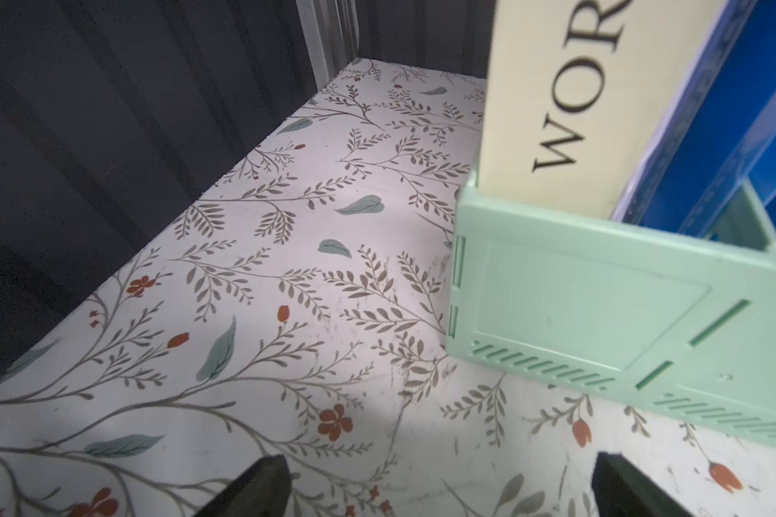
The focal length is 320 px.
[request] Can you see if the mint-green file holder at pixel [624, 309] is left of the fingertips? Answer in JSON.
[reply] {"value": false}
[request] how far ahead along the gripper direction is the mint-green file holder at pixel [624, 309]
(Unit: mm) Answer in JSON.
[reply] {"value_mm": 19}
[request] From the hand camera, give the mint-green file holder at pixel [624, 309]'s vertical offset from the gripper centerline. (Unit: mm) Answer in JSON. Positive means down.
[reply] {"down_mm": -40}
